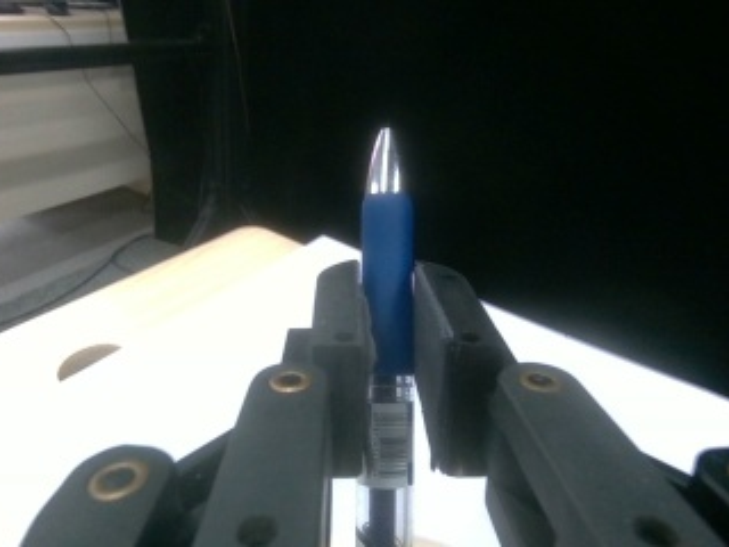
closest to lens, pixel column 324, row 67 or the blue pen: The blue pen
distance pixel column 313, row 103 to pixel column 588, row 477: 37.8 inches
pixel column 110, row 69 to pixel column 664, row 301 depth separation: 29.8 inches
